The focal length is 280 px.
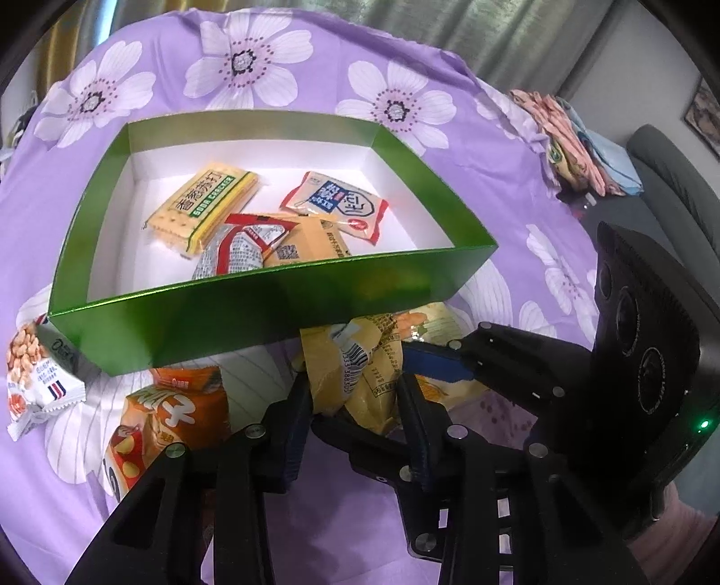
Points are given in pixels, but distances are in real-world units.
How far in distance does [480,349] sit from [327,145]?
0.838ft

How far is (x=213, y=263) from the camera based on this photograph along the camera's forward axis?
0.493 feet

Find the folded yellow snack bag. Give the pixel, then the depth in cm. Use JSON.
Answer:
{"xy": [356, 374], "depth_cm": 11.9}

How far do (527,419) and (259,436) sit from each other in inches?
8.49

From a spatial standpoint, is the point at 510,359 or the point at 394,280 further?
the point at 394,280

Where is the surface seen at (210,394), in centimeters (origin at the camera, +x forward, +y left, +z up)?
(8.3, 5.0, -3.0)

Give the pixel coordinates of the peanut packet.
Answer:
(32, 374)

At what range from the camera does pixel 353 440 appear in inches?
3.96

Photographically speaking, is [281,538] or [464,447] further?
[281,538]

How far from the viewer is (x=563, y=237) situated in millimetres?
552

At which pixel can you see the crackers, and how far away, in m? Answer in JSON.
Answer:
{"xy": [207, 205], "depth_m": 0.183}

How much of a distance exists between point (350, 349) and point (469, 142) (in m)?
0.546

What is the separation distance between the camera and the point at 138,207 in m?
0.177

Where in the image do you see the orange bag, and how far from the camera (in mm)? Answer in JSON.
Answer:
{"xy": [176, 414], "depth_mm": 77}

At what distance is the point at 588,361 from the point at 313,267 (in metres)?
0.146

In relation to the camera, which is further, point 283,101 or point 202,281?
point 283,101

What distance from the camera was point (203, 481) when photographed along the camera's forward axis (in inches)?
2.41

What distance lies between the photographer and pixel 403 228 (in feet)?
0.891

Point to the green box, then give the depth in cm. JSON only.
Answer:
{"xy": [270, 324], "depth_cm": 14.2}

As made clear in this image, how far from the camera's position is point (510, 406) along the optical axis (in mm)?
192

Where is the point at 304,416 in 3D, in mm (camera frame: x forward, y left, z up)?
(94, 19, -40)

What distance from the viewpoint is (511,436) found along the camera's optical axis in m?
0.176
